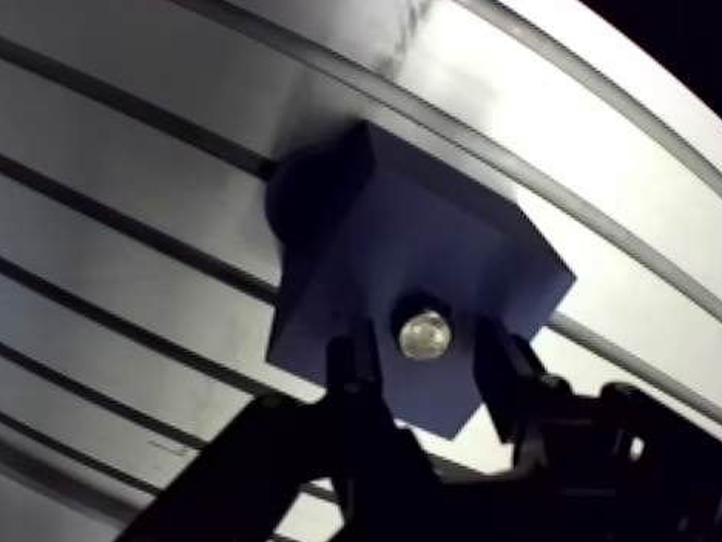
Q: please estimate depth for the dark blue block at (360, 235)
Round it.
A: About 17 cm.
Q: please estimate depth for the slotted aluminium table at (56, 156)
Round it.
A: About 23 cm.
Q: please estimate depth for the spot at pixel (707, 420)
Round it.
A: About 30 cm.
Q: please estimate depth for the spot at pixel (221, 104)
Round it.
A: About 22 cm.
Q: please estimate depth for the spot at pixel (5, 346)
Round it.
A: About 27 cm.
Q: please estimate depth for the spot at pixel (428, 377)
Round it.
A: About 19 cm.
